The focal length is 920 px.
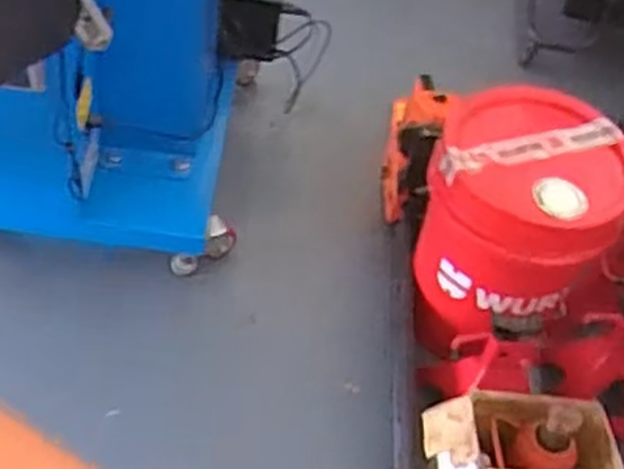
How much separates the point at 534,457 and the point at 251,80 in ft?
3.208

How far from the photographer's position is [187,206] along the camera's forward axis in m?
1.644

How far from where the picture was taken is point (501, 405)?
1.303 m

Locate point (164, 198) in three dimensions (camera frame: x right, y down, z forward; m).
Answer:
(-0.263, -0.064, 1.636)

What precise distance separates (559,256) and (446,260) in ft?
0.569

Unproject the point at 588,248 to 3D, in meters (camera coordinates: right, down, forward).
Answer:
(0.392, 0.020, 1.348)

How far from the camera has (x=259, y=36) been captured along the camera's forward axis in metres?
1.767

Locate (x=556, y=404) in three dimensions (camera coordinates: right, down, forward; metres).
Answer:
(0.327, 0.228, 1.253)

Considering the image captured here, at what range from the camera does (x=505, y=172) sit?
1374mm

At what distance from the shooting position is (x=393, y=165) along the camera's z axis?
1.717 metres

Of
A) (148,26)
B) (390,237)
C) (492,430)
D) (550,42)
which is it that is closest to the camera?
(492,430)

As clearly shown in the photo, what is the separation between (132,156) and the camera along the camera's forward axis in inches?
63.68

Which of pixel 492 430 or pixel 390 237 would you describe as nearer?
pixel 492 430

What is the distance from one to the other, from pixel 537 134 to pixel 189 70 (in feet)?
1.861

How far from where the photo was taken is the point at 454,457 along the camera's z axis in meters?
1.249

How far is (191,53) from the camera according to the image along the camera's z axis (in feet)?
4.979

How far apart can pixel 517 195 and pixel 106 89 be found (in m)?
0.690

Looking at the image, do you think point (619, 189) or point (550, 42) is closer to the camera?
point (619, 189)

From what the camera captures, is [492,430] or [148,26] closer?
[492,430]

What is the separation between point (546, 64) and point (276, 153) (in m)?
0.651

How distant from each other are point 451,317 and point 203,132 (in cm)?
53.1

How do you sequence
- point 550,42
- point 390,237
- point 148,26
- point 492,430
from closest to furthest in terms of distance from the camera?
point 492,430
point 148,26
point 390,237
point 550,42

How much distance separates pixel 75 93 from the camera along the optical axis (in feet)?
4.665
